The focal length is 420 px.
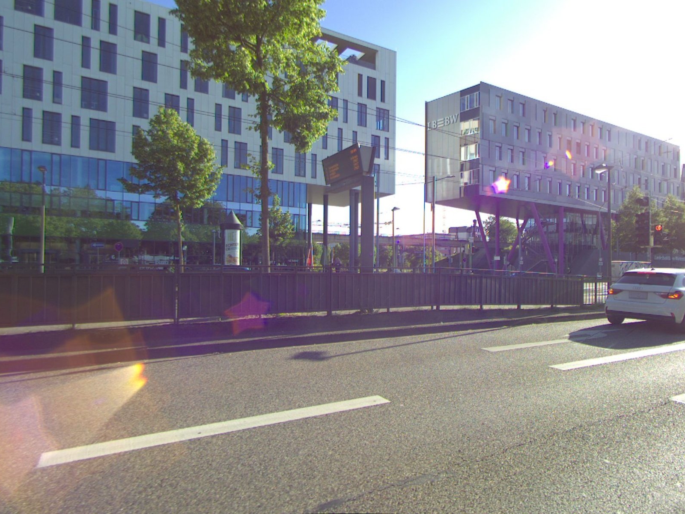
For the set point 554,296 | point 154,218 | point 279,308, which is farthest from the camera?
point 154,218

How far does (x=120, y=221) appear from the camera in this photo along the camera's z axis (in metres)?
39.3

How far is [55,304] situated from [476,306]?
8.56 m

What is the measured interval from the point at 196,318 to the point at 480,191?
198ft

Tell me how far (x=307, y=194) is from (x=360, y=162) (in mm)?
49817

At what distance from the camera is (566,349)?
22.9 feet

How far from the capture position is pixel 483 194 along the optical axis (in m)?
64.1

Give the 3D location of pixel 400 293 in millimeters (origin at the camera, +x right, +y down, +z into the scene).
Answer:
(1285, 774, 9262)

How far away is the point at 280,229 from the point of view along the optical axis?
3551 cm

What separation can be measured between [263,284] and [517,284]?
7.06 metres

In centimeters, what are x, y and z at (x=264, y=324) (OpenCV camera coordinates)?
(-139, 116, 756)

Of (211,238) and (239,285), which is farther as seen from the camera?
(211,238)

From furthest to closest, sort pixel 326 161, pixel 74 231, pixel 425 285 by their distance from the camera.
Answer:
1. pixel 74 231
2. pixel 326 161
3. pixel 425 285

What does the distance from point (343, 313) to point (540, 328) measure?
4.48 metres

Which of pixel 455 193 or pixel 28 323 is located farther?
pixel 455 193

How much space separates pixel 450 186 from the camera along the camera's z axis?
216 feet

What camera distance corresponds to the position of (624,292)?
9.94 meters

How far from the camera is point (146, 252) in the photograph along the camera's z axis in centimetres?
4031

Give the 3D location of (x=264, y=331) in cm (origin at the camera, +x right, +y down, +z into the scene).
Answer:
(-137, 125, 742)

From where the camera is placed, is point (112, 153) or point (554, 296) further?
point (112, 153)

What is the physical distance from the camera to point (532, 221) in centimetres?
7681

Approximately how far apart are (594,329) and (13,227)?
42.2m

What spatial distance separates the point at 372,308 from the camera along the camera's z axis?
29.1ft
